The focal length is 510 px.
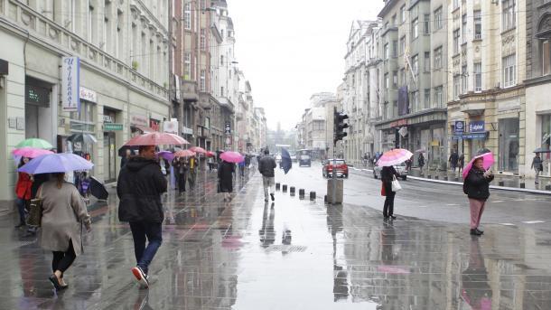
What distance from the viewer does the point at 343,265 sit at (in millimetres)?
7902

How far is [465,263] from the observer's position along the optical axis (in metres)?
8.03

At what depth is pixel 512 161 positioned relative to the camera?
34062 millimetres

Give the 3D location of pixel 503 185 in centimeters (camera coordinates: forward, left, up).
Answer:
(2691, -1192, -161)

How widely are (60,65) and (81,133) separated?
2432 mm

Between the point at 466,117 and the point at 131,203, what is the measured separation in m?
37.0

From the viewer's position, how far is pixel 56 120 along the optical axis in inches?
690

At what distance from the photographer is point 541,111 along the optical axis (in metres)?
30.0

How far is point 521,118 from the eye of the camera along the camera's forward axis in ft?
105

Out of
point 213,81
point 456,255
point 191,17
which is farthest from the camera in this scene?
point 213,81

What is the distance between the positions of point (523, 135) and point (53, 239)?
1231 inches

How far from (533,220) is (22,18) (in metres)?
15.4

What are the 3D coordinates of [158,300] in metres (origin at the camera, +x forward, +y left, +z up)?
(6.07, 1.38, -1.71)

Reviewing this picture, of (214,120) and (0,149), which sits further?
(214,120)

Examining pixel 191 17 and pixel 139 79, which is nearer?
pixel 139 79

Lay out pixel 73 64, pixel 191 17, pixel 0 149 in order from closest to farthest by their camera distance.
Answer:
pixel 0 149 → pixel 73 64 → pixel 191 17

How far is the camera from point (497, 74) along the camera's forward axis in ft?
116

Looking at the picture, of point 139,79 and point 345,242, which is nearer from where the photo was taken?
point 345,242

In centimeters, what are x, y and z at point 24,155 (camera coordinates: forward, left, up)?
(1127, 549, -2)

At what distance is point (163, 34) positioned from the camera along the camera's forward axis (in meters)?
35.6

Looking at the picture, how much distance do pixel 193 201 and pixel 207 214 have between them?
380 centimetres

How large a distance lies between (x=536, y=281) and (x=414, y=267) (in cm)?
166

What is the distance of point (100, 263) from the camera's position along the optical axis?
319 inches
